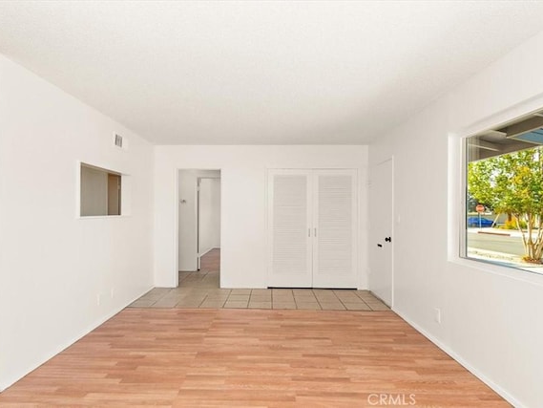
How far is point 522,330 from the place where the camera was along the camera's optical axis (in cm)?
238

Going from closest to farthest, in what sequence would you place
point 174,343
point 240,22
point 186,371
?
point 240,22 < point 186,371 < point 174,343

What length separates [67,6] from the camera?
6.21ft

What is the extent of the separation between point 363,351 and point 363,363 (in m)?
0.27

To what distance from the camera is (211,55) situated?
253 cm

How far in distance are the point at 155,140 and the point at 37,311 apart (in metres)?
3.29

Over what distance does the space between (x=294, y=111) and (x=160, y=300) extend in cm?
321

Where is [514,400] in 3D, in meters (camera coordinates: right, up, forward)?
(1.61, -1.30, 2.42)

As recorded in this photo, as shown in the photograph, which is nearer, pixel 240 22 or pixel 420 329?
pixel 240 22

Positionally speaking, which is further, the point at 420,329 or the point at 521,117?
the point at 420,329

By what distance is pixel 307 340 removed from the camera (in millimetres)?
3563

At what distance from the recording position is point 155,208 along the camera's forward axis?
236 inches

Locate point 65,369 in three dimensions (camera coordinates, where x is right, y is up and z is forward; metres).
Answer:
(-1.68, -1.35, 2.88)

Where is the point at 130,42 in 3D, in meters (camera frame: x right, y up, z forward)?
(-0.92, 1.05, 2.31)

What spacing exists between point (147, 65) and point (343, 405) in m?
2.79

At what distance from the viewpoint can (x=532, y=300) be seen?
2.29m

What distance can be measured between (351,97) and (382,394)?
2568 millimetres

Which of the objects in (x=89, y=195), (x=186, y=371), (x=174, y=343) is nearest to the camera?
(x=186, y=371)

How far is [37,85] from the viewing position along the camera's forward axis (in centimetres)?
292

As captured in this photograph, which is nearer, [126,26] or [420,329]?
[126,26]

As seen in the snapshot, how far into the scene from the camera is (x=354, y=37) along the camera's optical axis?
2.25 m

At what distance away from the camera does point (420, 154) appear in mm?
3935

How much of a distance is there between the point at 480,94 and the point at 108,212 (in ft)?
16.4
